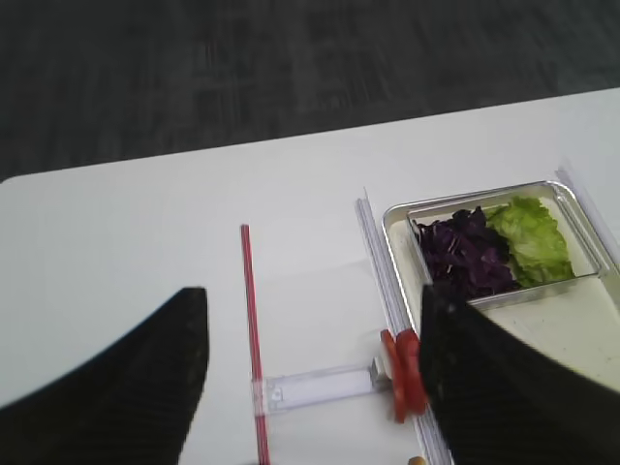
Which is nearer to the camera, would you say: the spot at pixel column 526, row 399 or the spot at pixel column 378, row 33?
the spot at pixel column 526, row 399
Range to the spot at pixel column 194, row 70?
72.9 inches
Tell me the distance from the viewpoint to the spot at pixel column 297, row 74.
71.3 inches
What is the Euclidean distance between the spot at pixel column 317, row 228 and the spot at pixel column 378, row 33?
58.9 inches
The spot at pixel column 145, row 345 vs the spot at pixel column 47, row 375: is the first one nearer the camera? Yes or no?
yes
